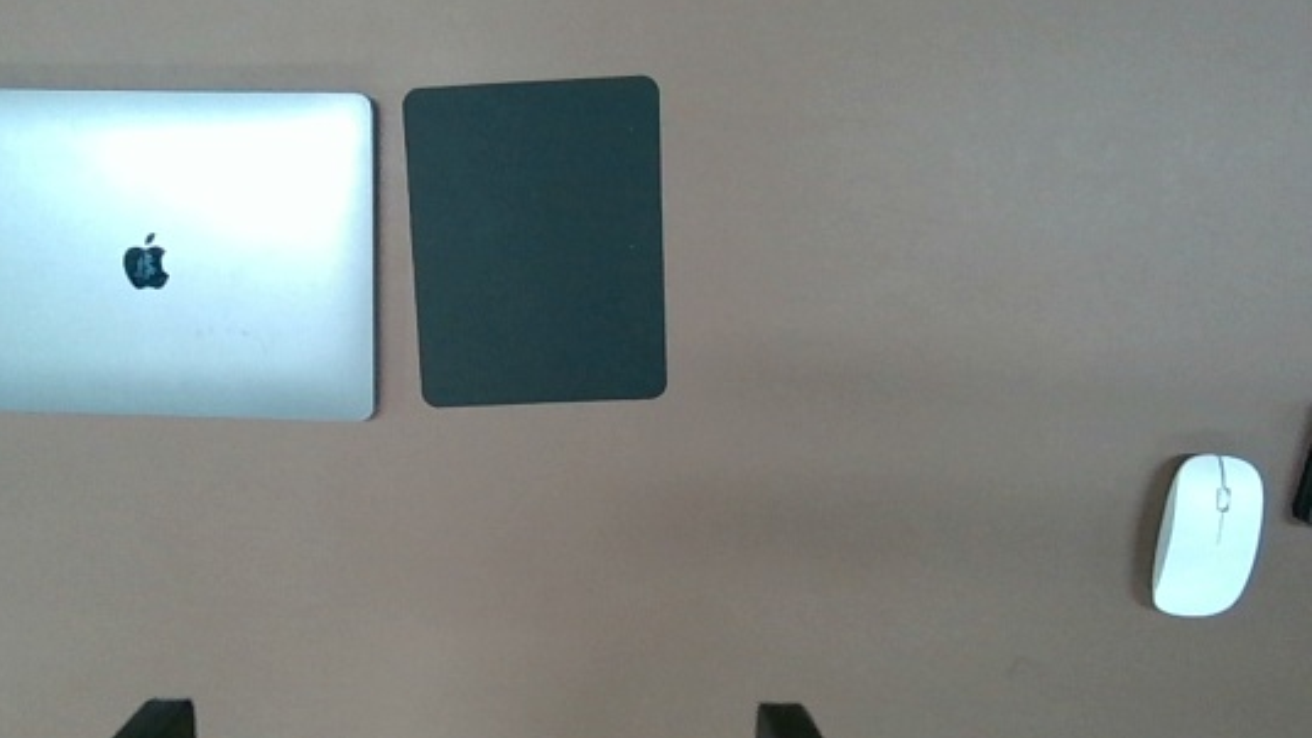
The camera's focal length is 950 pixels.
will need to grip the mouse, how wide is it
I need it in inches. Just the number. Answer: 2.5
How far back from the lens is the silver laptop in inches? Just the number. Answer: 24.4
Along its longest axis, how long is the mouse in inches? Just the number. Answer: 4.4
